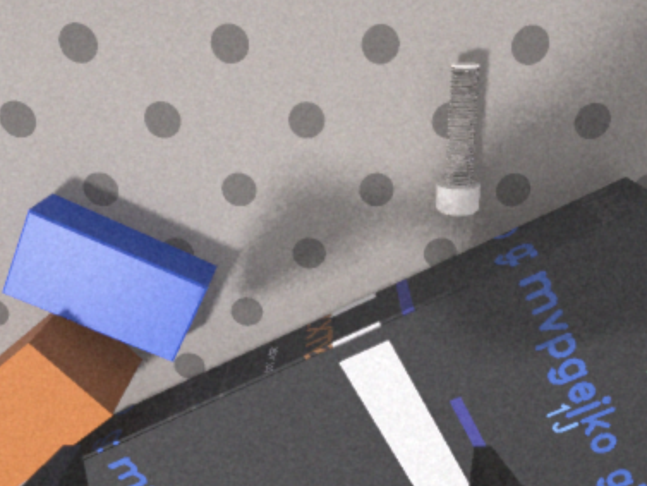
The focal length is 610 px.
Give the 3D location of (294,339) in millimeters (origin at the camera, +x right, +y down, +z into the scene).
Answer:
(-9, 31, 197)

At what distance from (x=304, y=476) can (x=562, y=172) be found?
4.97 inches

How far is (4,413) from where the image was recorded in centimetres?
18.0

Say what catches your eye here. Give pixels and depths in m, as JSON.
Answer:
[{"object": "book", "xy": [409, 402], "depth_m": 0.188}, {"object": "bolt", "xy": [460, 145], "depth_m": 0.171}, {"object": "block", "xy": [107, 277], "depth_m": 0.179}]

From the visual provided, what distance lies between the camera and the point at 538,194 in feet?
0.606

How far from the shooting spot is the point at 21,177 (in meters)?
0.186

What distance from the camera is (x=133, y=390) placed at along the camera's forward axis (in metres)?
0.213

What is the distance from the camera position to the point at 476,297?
0.175m

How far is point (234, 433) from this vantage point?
7.62 inches

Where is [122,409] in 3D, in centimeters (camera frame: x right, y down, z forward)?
(-7.0, 5.9, 21.6)

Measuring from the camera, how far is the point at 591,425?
0.190m

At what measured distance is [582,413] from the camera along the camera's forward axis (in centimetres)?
18.9
